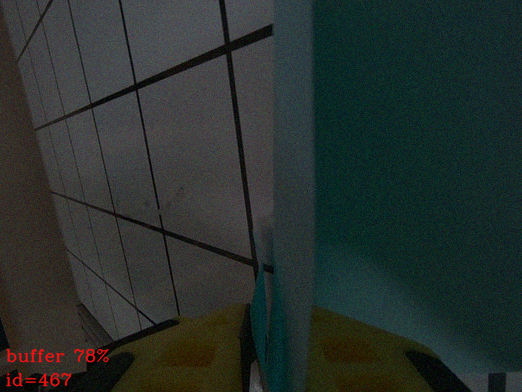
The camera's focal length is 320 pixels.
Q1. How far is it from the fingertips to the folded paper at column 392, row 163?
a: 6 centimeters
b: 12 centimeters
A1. a

